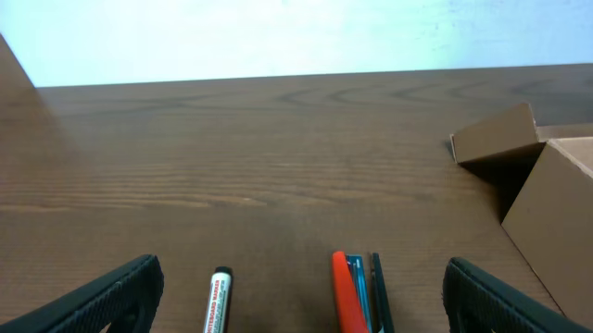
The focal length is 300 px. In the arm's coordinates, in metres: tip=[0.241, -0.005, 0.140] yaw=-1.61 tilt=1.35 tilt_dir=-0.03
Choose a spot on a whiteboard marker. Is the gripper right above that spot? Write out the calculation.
Whiteboard marker: at (220, 282)
Where the gripper would land: below the image
Offset right in the image ≈ -0.069 m
Offset up in the image ≈ 0.078 m
Image right, in the arm's axes = (cos(yaw), sin(yaw)) = (cos(-1.61), sin(-1.61)) = (-0.039, -0.999)
Image up, in the arm's axes = (-sin(yaw), cos(yaw)) = (0.999, -0.039)
Move = offset right × image right + offset up × image up = -0.069 × (-0.039, -0.999) + 0.078 × (0.999, -0.039) = (0.081, 0.066) m
Target = tip + move = (0.241, -0.005) + (0.081, 0.066) = (0.322, 0.061) m
Distance to move = √(0.081² + 0.066²) = 0.104 m
Lined up (within 0.02 m)? 0.104 ≥ 0.02, so no
